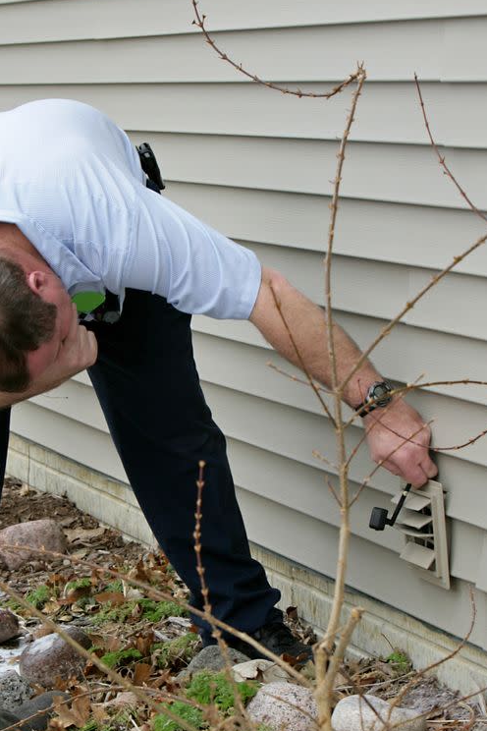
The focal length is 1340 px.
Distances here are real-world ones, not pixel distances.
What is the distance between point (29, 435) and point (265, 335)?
9.38ft

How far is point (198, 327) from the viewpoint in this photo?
452 cm

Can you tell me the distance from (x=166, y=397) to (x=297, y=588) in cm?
95

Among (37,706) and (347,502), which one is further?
(37,706)

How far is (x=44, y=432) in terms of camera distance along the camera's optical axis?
19.0ft

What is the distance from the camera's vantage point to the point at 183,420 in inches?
143

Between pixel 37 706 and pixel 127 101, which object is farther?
pixel 127 101

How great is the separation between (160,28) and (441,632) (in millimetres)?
2115

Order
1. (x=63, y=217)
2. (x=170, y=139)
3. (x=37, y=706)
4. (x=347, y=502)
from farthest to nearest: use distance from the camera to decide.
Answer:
(x=170, y=139)
(x=37, y=706)
(x=63, y=217)
(x=347, y=502)

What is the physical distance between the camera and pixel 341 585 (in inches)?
93.8

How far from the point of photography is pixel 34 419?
19.3ft

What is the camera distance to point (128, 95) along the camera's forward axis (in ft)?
15.3

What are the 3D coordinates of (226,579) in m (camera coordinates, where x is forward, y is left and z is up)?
(3.76, 0.05, -0.60)

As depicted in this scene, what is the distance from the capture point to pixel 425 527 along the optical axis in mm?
3533

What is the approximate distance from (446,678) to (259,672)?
0.52 meters

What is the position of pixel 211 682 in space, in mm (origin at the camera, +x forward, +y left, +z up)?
(3511, 84, -840)

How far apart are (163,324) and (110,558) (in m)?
1.68

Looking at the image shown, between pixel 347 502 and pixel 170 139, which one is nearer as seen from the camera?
pixel 347 502

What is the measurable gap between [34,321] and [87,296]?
1.23 ft

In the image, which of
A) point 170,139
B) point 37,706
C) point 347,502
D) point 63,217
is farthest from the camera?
point 170,139

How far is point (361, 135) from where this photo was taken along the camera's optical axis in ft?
11.5

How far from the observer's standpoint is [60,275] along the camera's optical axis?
10.3ft

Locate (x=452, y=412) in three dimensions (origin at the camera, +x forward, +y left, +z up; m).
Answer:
(3.39, -0.52, -0.12)
